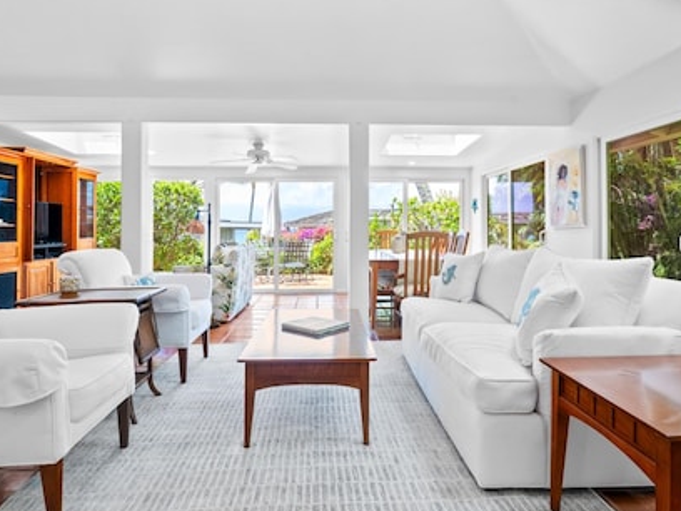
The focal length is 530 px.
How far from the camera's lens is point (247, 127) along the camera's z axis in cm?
623

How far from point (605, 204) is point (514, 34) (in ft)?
5.51

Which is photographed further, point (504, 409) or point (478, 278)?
point (478, 278)

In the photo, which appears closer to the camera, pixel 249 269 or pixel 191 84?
pixel 191 84

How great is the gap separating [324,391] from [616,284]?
1.83m

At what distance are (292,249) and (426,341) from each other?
232 inches

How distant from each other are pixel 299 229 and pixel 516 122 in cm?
446

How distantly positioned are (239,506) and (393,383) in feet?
5.72

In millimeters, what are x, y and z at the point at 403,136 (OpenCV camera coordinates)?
(801, -1514, 6772)

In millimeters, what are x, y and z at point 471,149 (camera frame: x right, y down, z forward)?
(1903, -1530, 7688)

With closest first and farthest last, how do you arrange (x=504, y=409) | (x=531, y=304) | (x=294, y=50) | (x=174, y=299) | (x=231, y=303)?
1. (x=504, y=409)
2. (x=531, y=304)
3. (x=174, y=299)
4. (x=294, y=50)
5. (x=231, y=303)

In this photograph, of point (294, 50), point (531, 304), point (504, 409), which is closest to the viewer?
point (504, 409)

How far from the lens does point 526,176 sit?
6459mm

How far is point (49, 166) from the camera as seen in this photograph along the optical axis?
256 inches

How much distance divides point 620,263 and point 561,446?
40.8 inches

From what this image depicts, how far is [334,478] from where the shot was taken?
2201 millimetres

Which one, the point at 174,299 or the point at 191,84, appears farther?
the point at 191,84

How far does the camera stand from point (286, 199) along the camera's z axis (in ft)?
28.7

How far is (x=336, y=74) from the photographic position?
4.83 meters

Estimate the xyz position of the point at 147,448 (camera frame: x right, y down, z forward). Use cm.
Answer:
(-92, 92, 254)

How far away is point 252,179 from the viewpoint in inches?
344

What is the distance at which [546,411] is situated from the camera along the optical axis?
208 centimetres

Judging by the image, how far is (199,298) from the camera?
448 cm
